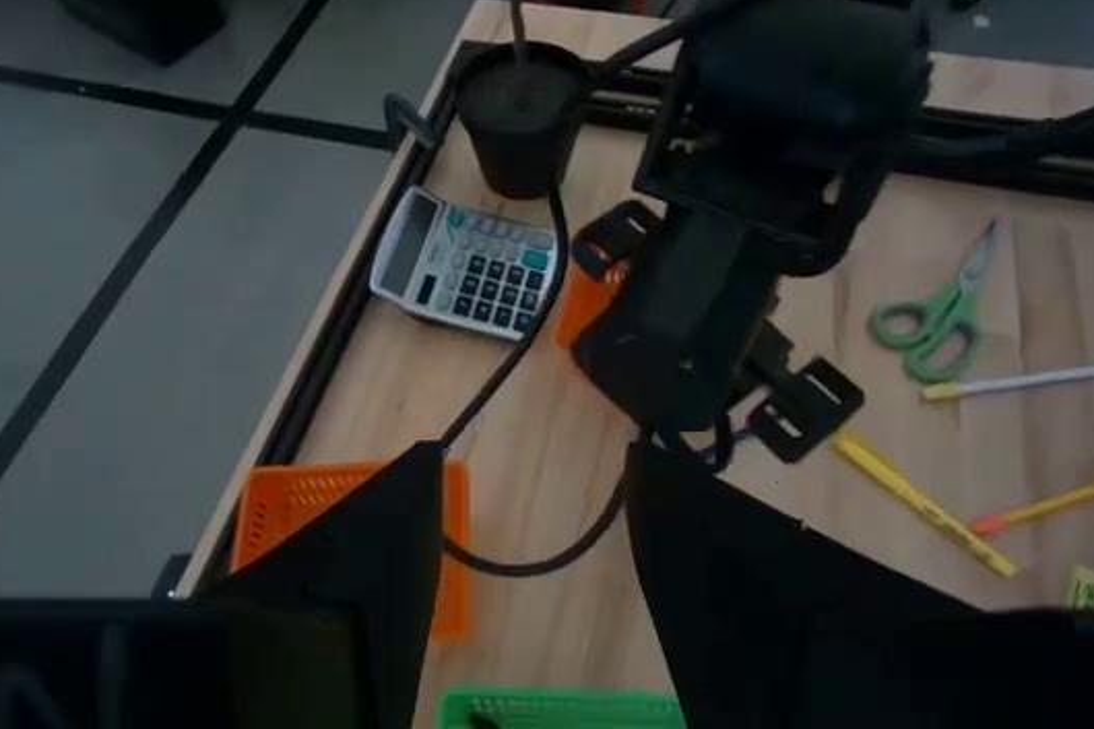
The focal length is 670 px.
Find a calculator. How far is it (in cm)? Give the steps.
Location: (465, 261)
Edge pixels: (382, 239), (545, 293)
Size in the image = √((545 − 382)² + (293 − 239)²) = 172 px
Actual size ≈ 14.4 cm
Distance from the camera = focal length × actual size ÷ size in the image = 670 × 14.4 ÷ 172 = 56.1 cm
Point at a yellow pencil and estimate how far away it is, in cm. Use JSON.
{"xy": [855, 451], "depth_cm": 48.4}
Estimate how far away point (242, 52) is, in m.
2.14
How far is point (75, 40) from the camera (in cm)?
224.3
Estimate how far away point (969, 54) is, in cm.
186.4
